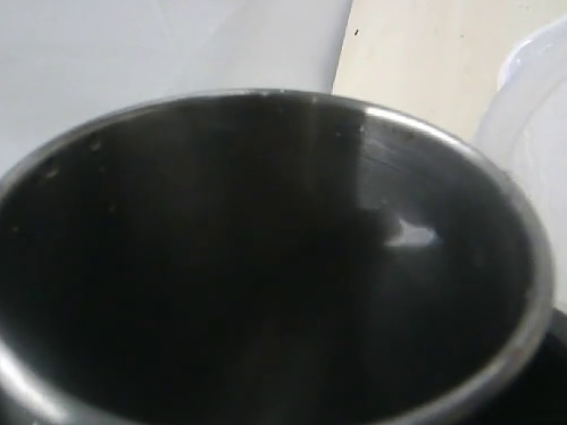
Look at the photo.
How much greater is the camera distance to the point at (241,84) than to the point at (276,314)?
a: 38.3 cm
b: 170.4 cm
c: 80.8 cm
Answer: a: 38.3 cm
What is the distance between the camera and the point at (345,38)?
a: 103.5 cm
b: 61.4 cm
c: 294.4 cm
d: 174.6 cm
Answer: b: 61.4 cm
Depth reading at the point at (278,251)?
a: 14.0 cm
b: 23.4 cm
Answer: a: 14.0 cm
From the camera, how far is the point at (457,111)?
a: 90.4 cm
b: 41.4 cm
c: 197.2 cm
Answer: b: 41.4 cm
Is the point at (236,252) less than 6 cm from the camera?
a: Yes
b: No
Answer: b: No
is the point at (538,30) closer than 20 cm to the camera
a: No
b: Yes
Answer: a: No
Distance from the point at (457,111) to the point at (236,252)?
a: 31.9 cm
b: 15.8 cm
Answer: a: 31.9 cm
